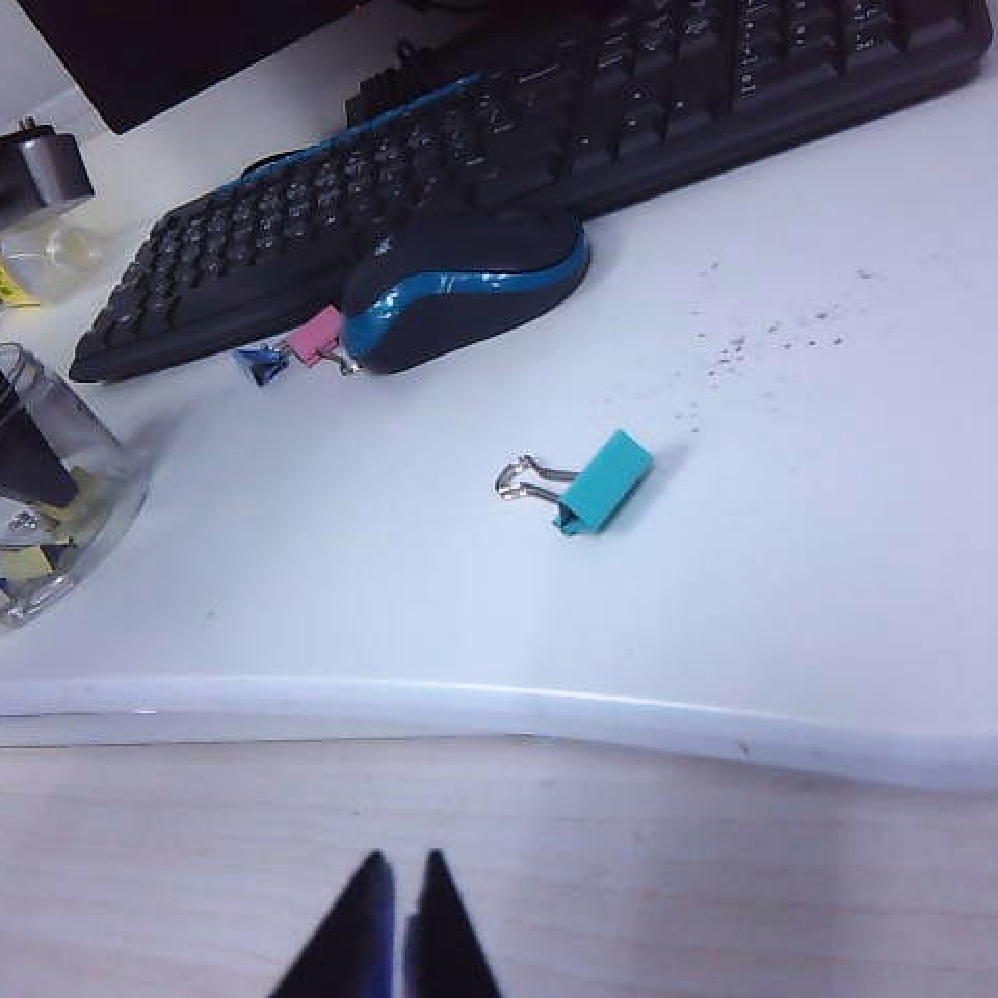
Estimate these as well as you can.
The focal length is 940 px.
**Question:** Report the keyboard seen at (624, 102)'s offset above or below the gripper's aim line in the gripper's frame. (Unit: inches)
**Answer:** up 0.7 inches

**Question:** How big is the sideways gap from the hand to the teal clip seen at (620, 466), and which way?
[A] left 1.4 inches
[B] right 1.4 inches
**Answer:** B

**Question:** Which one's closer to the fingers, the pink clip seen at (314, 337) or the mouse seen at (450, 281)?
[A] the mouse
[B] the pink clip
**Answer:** A

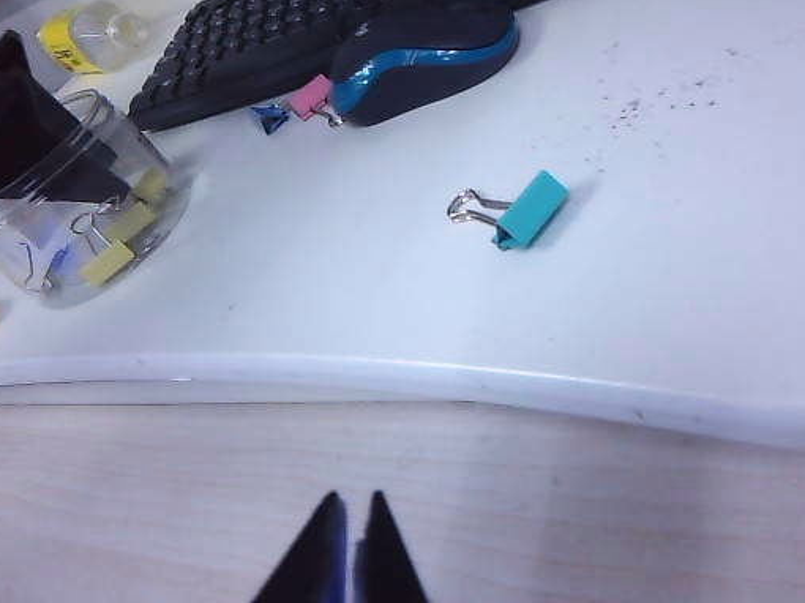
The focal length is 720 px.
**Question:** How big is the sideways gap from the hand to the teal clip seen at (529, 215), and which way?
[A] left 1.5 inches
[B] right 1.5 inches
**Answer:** B

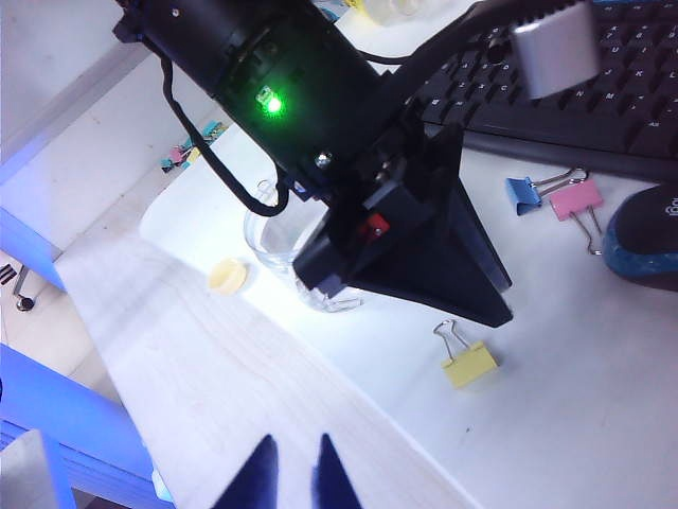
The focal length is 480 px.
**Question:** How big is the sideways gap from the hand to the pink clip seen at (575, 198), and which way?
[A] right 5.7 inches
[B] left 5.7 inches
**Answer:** A

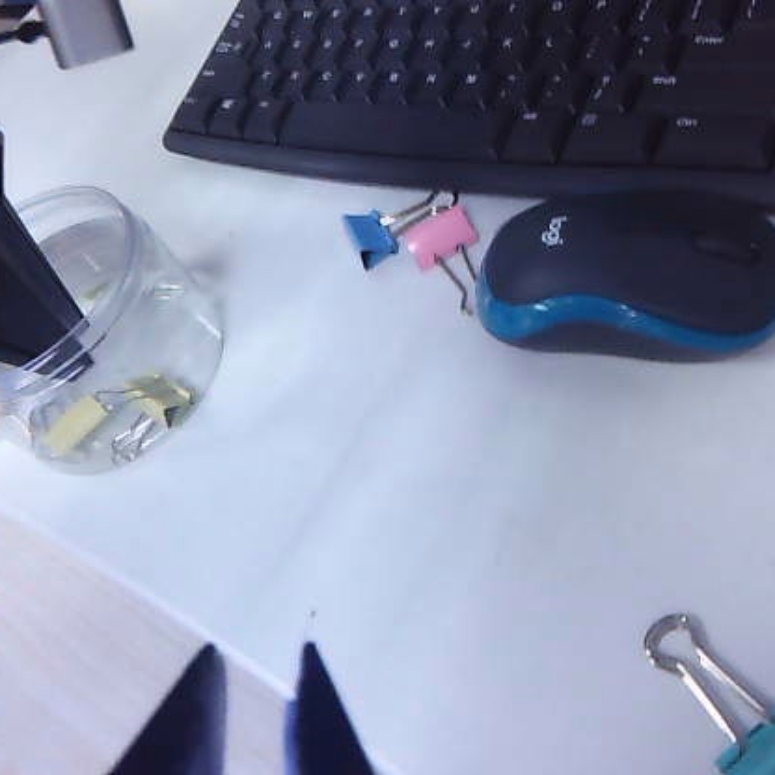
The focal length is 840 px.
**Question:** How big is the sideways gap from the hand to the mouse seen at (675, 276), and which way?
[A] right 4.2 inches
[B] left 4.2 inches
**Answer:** A

